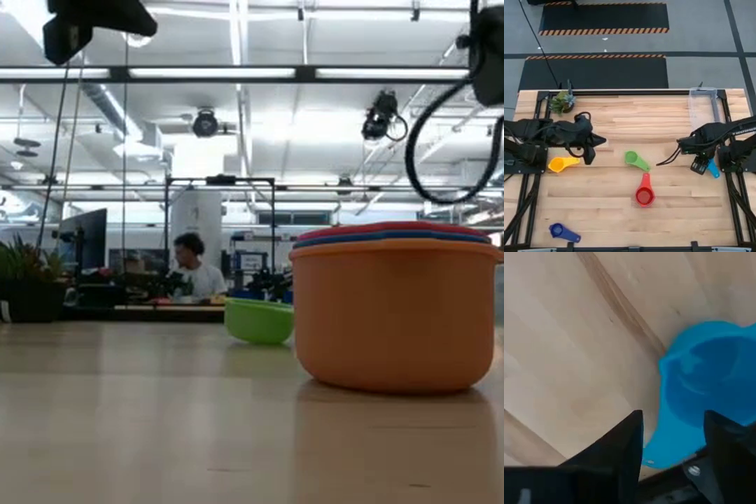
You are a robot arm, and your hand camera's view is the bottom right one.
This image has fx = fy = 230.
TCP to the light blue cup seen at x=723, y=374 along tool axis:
6 cm.
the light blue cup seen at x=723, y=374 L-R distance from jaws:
Right by 4 cm.
